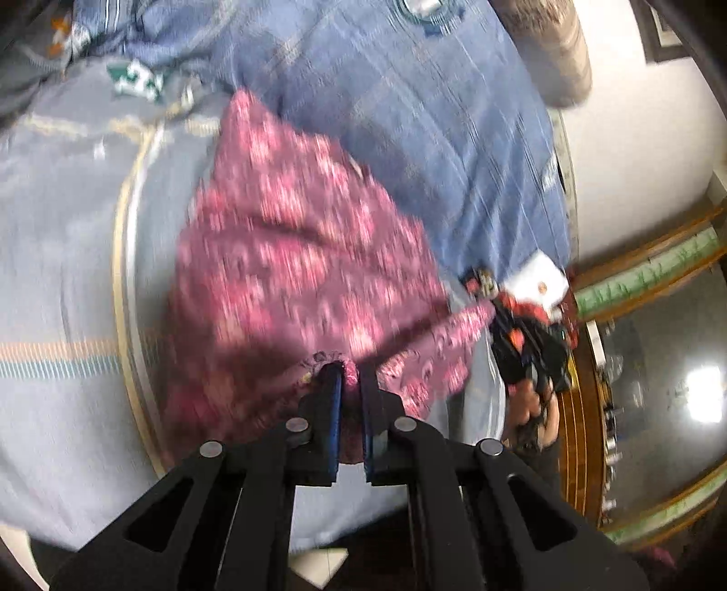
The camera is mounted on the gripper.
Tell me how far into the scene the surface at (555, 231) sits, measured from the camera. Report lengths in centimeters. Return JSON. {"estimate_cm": 73.8}
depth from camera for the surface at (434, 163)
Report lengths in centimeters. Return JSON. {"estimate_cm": 41.4}
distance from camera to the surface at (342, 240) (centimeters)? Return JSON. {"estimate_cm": 29.6}
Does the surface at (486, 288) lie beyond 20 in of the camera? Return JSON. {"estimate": true}
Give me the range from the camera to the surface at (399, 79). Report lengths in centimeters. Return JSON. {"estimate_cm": 30.3}
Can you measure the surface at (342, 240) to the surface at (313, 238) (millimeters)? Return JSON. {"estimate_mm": 38}
